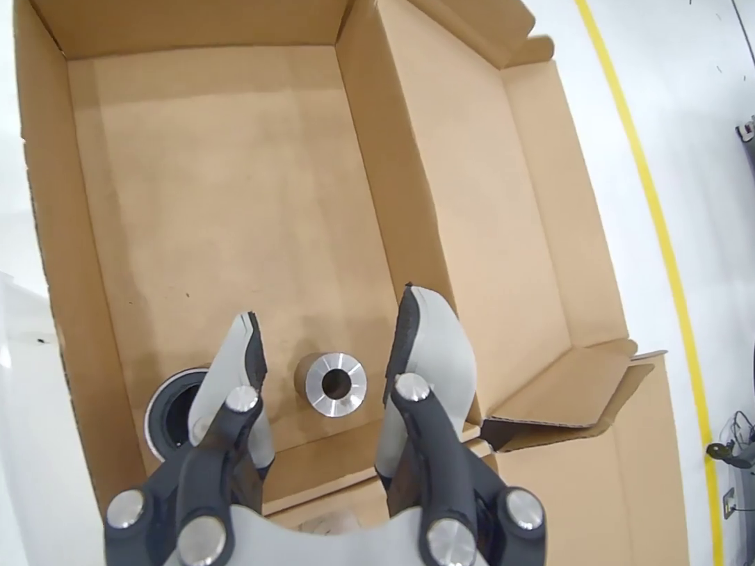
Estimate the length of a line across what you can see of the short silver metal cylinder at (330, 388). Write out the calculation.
Real span ≈ 3.8 cm
Opposite edges: (330, 352), (330, 416)
Span in the image = 416 − 352 = 64 px
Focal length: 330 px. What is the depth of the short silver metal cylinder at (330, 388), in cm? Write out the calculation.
Depth = focal length × real span / span in the image = 330 × 3.8 / 64 = 19.6 cm
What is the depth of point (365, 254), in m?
0.262
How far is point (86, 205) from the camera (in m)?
0.214
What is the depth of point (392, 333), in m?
0.262
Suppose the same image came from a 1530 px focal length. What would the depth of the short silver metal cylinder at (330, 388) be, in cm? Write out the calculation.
Depth = focal length × real span / span in the image = 1530 × 3.8 / 64 = 90.8 cm
